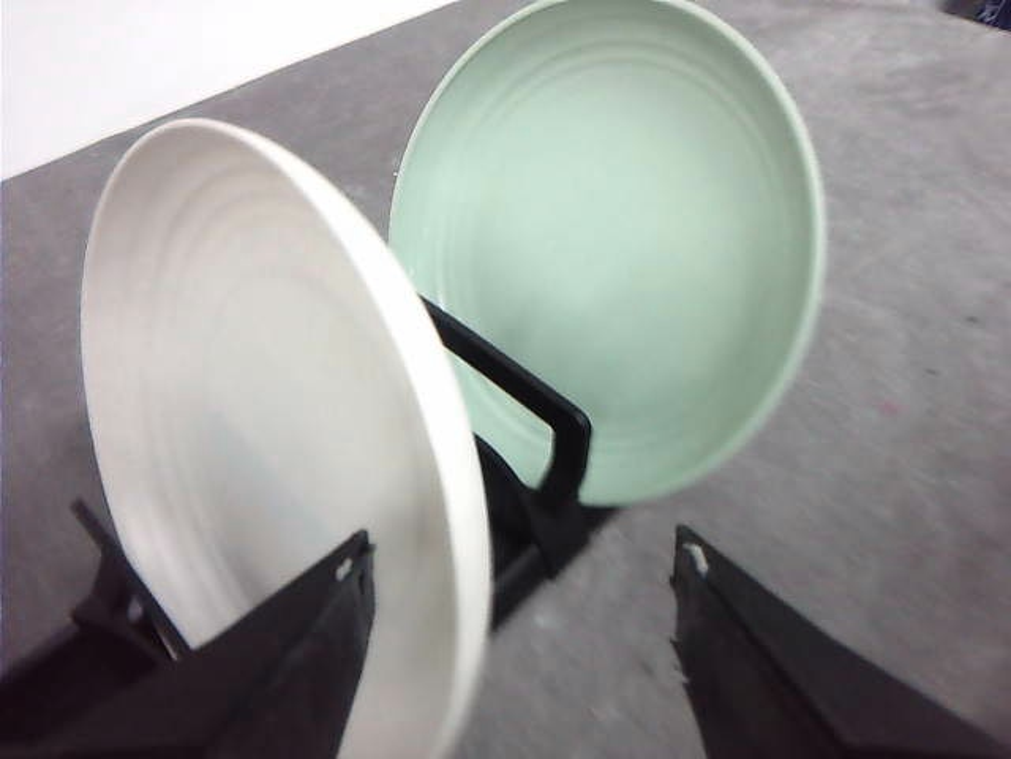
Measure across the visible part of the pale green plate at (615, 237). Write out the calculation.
Physical size ~ 19.5 cm
Edges: (483, 35), (773, 407)
Size in pixels = sqrt((773 - 483)**2 + (407 - 35)**2) = 472 px
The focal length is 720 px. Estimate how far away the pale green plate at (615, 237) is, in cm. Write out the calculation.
Distance = focal length * physical size / size in pixels = 720 * 19.5 / 472 = 29.7 cm
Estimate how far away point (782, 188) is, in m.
0.255
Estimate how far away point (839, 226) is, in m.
0.467
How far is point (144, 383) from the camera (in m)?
0.282
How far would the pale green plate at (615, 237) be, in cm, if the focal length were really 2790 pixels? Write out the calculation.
Distance = focal length * physical size / size in pixels = 2790 * 19.5 / 472 = 115.3 cm
